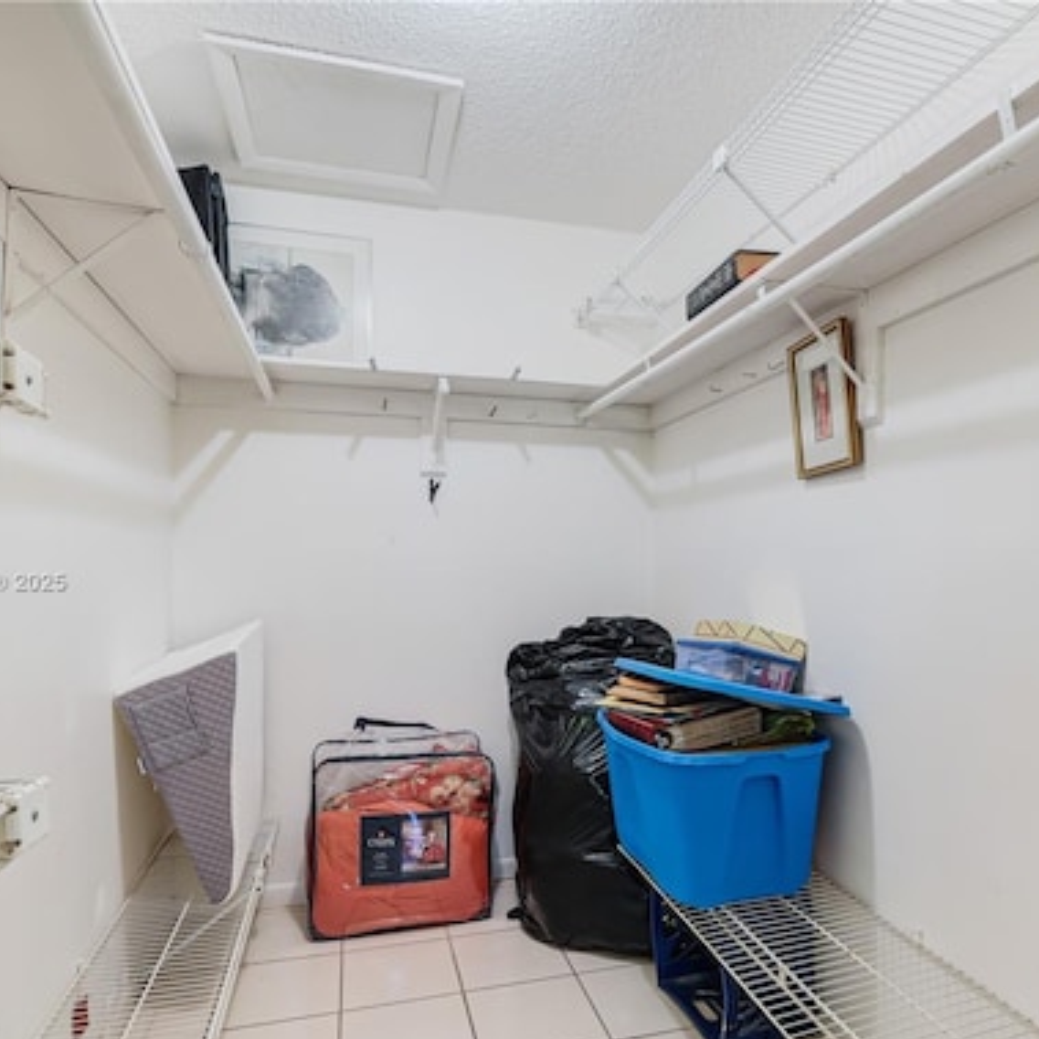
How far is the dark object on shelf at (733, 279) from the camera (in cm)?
183.6
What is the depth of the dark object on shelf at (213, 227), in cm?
181.8
